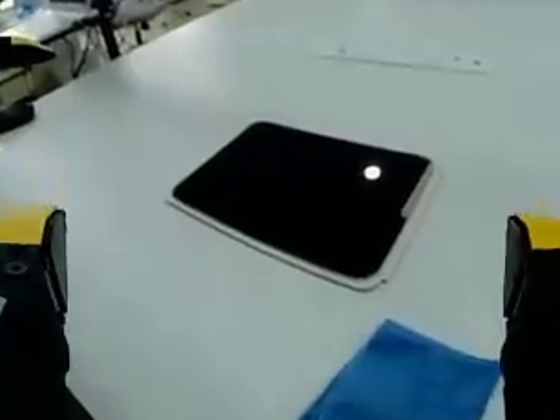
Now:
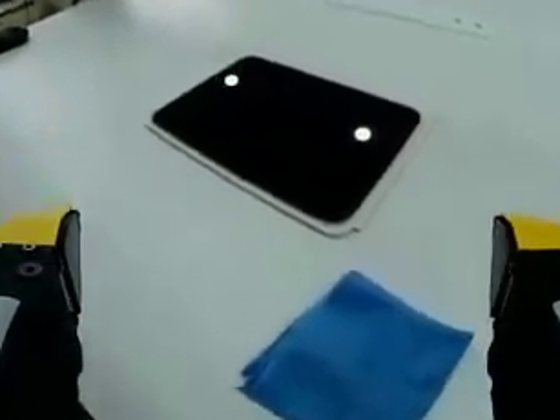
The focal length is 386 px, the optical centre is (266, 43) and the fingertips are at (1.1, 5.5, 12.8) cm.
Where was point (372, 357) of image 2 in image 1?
[414, 396]
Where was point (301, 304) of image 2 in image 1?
[342, 357]
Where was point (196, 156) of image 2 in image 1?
[220, 227]
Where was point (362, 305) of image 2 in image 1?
[399, 350]
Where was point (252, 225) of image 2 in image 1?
[283, 289]
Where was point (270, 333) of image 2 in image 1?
[316, 387]
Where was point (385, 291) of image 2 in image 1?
[420, 334]
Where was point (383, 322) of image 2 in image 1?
[422, 362]
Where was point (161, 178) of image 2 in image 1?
[188, 252]
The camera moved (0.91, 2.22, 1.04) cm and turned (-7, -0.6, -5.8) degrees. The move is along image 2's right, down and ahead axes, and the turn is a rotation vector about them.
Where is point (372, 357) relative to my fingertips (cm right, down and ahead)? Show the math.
Match in image 1: (414, 396)
Lens distortion: too large to triangulate
Depth by eye ≈ 14.9 cm
Right of the camera ≈ 5.6 cm
Down from the camera ≈ 16.7 cm
Offset = (right, down, depth) - fingertips = (5.6, 16.7, 14.9) - (1.1, 5.5, 12.8) = (4.5, 11.2, 2.1) cm
Would closing now pinch that exact spot? no
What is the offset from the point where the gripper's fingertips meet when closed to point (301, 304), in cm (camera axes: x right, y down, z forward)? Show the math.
Match in image 1: (342, 357)
Lens distortion: too large to triangulate
Depth by eye ≈ 19.9 cm
Right of the camera ≈ 2.2 cm
Down from the camera ≈ 16.1 cm
Offset = (right, down, depth) - fingertips = (2.2, 16.1, 19.9) - (1.1, 5.5, 12.8) = (1.1, 10.6, 7.1) cm
Would closing now pinch that exact spot? no
